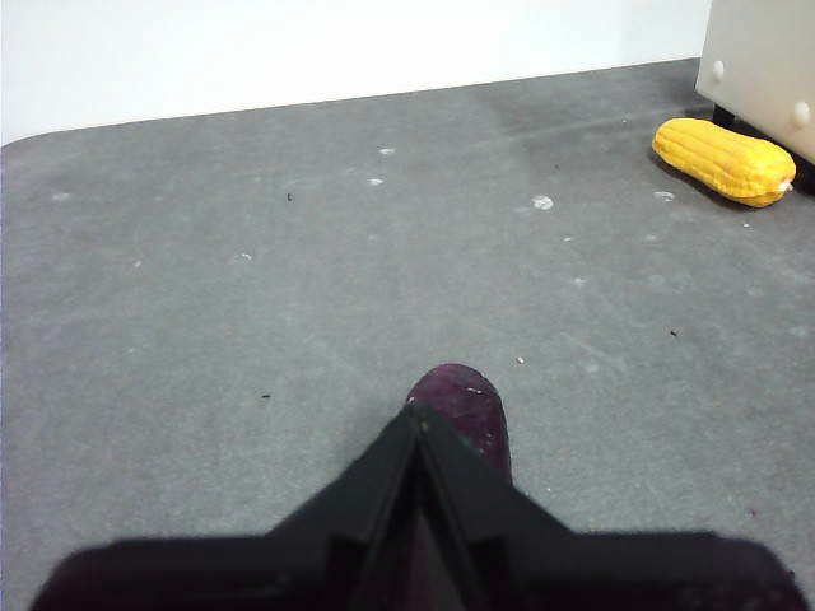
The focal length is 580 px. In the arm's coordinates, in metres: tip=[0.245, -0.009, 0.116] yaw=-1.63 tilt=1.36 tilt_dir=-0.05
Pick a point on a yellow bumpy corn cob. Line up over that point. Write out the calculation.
Yellow bumpy corn cob: pixel (722, 158)
Spot straight below the gripper: below the image
Gap right in the image ≈ 0.215 m
Gap up in the image ≈ 0.320 m
Image right, in the arm's axes = (cos(yaw), sin(yaw)) = (cos(-1.63), sin(-1.63)) = (-0.059, -0.998)
Image up, in the arm's axes = (-sin(yaw), cos(yaw)) = (0.998, -0.059)
Move = gap right · image right + gap up · image up = 0.215 · (-0.059, -0.998) + 0.320 · (0.998, -0.059) = (0.307, -0.233) m
New position = tip + move = (0.245, -0.009) + (0.307, -0.233) = (0.552, -0.242) m
Distance to move = √(0.307² + (-0.233)²) = 0.385 m
Already lined up (within 0.02 m)? 0.385 ≥ 0.02, so no
